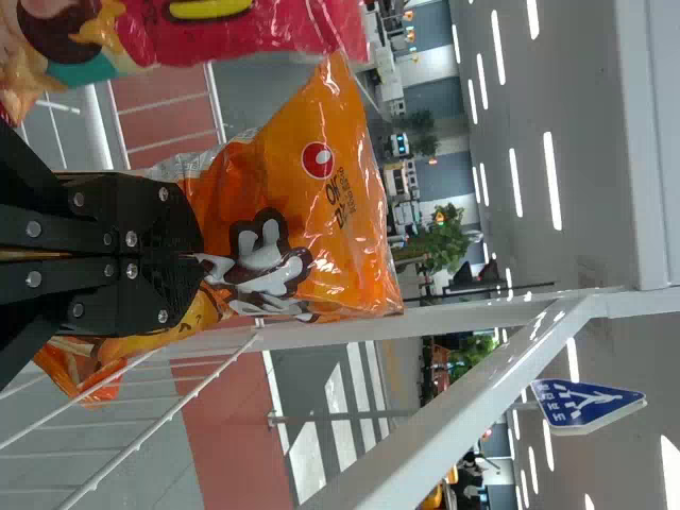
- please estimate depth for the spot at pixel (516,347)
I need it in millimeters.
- About 190mm
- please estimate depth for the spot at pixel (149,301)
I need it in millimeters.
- About 138mm
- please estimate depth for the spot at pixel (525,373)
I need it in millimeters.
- About 180mm
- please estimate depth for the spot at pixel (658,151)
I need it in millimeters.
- About 227mm
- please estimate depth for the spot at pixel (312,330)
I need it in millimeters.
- About 288mm
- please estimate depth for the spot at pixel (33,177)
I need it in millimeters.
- About 103mm
